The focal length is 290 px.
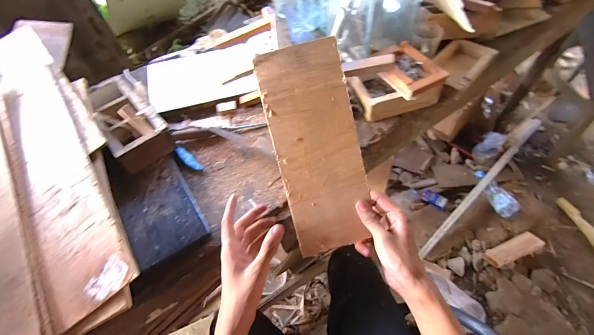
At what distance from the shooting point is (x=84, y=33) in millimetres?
1955

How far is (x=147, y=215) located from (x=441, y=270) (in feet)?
3.65

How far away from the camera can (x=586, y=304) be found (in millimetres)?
1095

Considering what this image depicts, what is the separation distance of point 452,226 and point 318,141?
109.9 cm

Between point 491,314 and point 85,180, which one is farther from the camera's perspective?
point 491,314

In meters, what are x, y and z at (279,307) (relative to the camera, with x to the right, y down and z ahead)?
(-0.070, 0.551, 1.142)

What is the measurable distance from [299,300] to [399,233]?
907 millimetres

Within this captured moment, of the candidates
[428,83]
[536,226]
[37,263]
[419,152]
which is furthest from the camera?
[419,152]

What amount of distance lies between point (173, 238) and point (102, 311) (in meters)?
0.14

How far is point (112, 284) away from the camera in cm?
41.2

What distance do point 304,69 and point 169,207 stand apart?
0.36m

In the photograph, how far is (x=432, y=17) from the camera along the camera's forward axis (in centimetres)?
74.5

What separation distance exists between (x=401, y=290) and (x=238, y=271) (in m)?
0.21

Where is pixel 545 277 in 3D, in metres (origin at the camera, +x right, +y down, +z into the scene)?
(0.981, 0.433, 1.144)

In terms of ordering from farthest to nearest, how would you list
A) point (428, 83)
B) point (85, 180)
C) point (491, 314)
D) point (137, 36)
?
point (137, 36), point (491, 314), point (428, 83), point (85, 180)

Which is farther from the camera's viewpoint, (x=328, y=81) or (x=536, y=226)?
(x=536, y=226)

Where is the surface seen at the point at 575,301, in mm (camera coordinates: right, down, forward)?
(1057, 508, 1101)

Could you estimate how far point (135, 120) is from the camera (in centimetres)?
59.8

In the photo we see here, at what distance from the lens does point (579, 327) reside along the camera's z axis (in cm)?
104.0

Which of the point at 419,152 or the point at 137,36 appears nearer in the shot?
the point at 419,152

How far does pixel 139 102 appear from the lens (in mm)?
656

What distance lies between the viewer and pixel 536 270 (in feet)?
3.81

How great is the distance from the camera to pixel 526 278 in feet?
3.71
